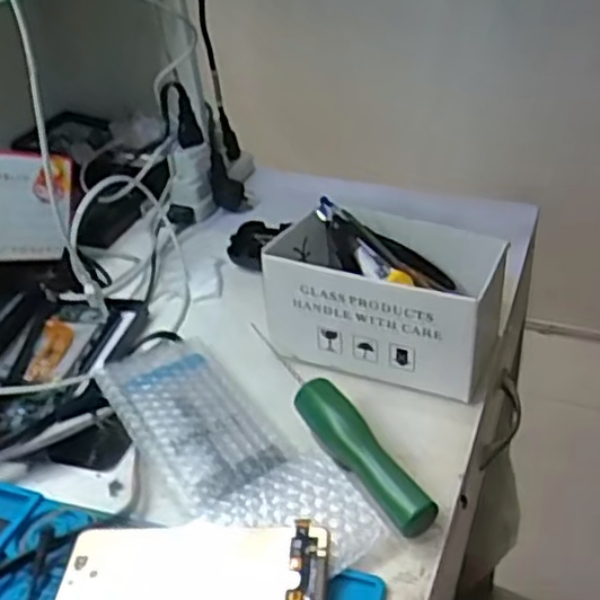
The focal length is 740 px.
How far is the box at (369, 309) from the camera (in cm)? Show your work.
Edges: (262, 267), (499, 325)
Physical size ≈ 19.7 cm
Apparent size = √((499 - 262)² + (325 - 267)²) = 244 px
Depth = focal length · physical size / apparent size = 740 · 19.7 / 244 = 59.7 cm
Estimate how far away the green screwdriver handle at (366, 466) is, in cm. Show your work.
Edges: (303, 383), (425, 531)
Physical size ≈ 13.2 cm
Apparent size = √((425 - 303)² + (531 - 383)²) = 192 px
Depth = focal length · physical size / apparent size = 740 · 13.2 / 192 = 50.9 cm
